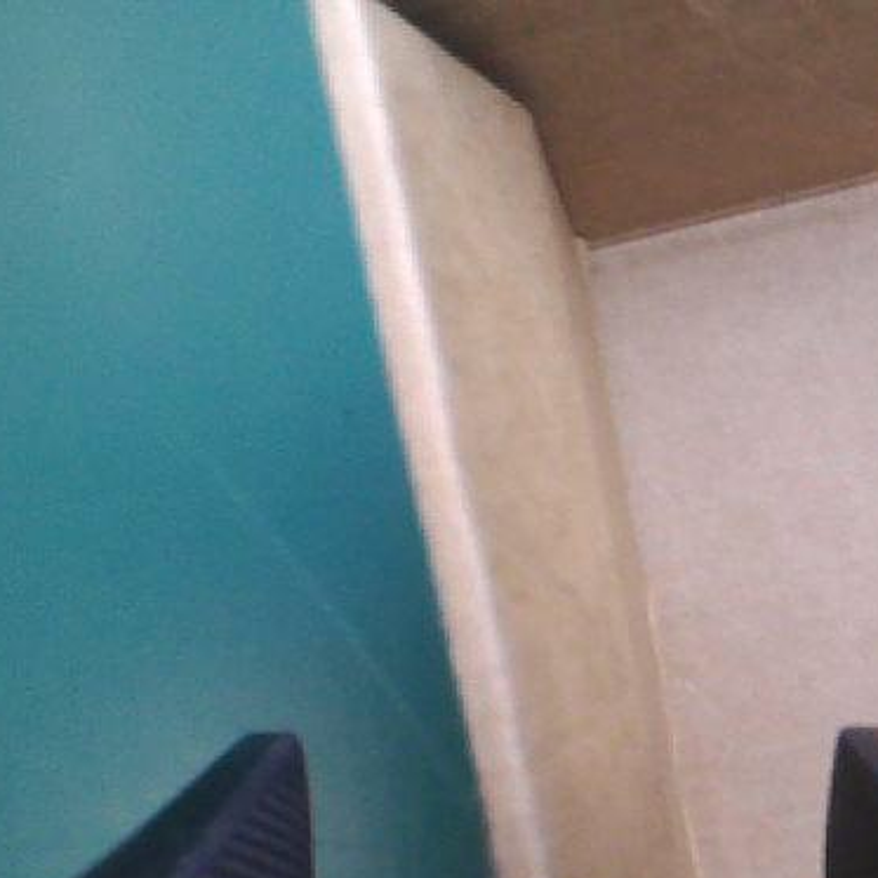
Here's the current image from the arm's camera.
Would lining up on the teal-green cover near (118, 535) mean heading right?
no

How far forward must the end effector still travel before its fingertips come level with the teal-green cover?
approx. 3.6 inches

